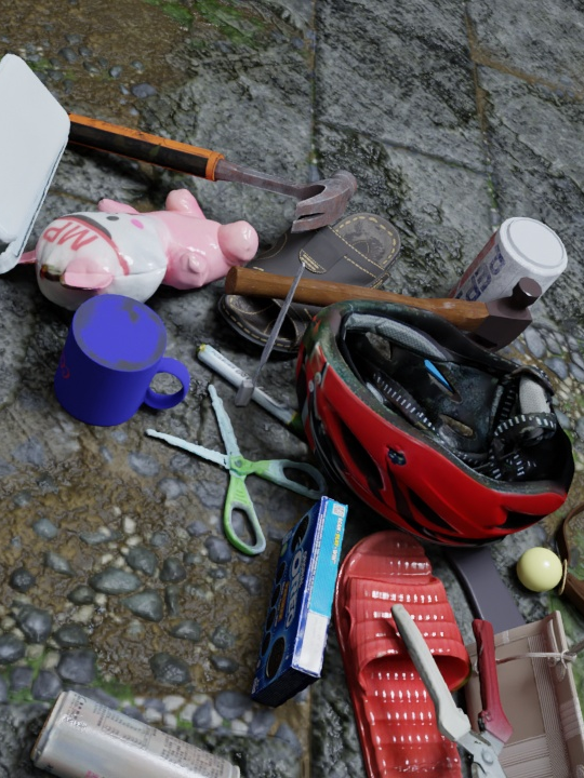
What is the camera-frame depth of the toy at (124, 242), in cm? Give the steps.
Edge pixels: (19, 262), (257, 232)
Physical span parallel to the image plane ≈ 22.2 cm
Span in the image = √((257 - 19)² + (262 - 232)²) = 240 px
Focal length ≈ 990 px
Depth = focal length · physical span / span in the image = 990 · 22.2 / 240 = 91.6 cm
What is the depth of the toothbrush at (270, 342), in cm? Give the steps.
Edge pixels: (305, 268), (238, 406)
Physical span parallel to the image plane ≈ 13.2 cm
Span in the image = √((305 - 238)² + (406 - 268)²) = 153 px
Depth = focal length · physical span / span in the image = 990 · 13.2 / 153 = 85.4 cm
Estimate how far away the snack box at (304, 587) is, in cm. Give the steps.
Edge pixels: (322, 495), (281, 703)
Physical span parallel to the image plane ≈ 16.7 cm
Span in the image = √((322 - 281)² + (703 - 495)²) = 212 px
Depth = focal length · physical span / span in the image = 990 · 16.7 / 212 = 78.0 cm
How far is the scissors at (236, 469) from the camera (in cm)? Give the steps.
Edge pixels: (155, 429), (252, 555)
Physical span parallel to the image plane ≈ 14.1 cm
Span in the image = √((252 - 155)² + (555 - 429)²) = 159 px
Depth = focal length · physical span / span in the image = 990 · 14.1 / 159 = 87.8 cm
